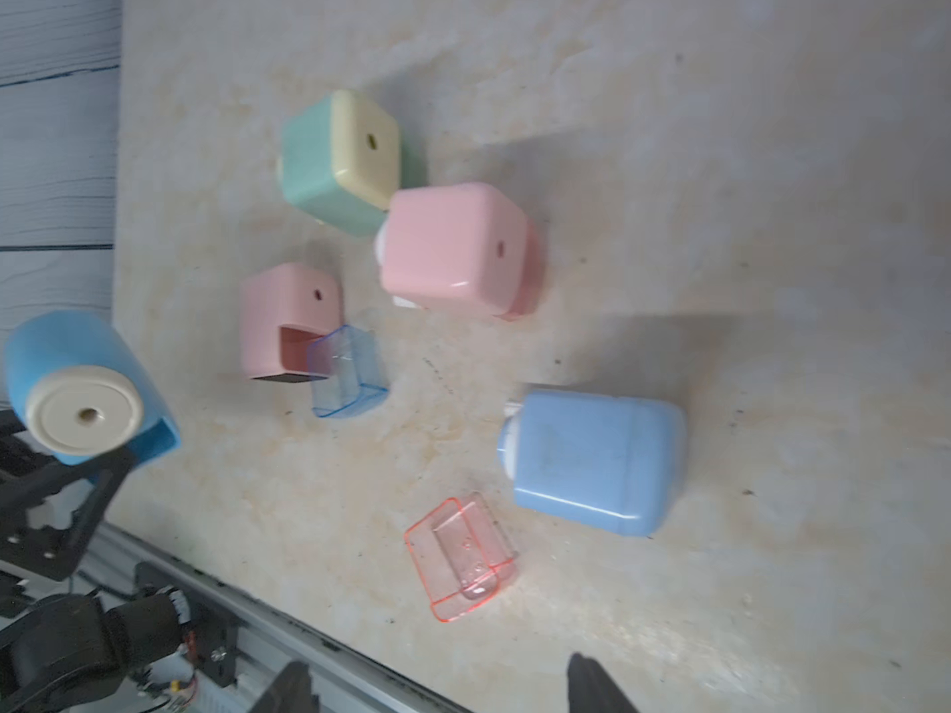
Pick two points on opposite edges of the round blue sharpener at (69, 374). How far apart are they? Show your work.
True span ~ 8.3 cm
Edge pixels: (33, 318), (115, 447)
Span in pixels = sqrt((115 - 33)**2 + (447 - 318)**2) = 153 px
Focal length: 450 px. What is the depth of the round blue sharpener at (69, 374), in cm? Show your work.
Depth = focal length * true span / span in pixels = 450 * 8.3 / 153 = 24.4 cm
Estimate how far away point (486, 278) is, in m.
0.227
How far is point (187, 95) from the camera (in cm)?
49.0
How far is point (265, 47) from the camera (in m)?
0.418
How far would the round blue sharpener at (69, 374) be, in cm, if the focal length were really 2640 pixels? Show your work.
Depth = focal length * true span / span in pixels = 2640 * 8.3 / 153 = 143.2 cm
